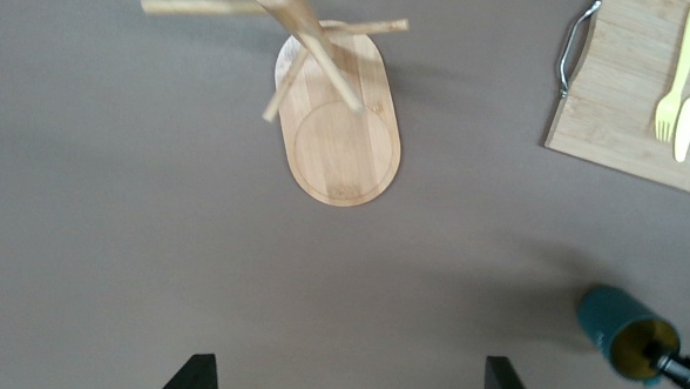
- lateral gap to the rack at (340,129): left 1.4 in
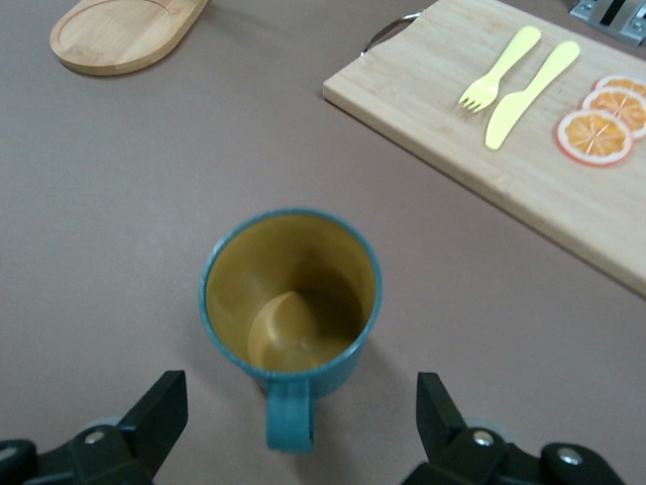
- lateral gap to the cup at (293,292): left 0.5 in
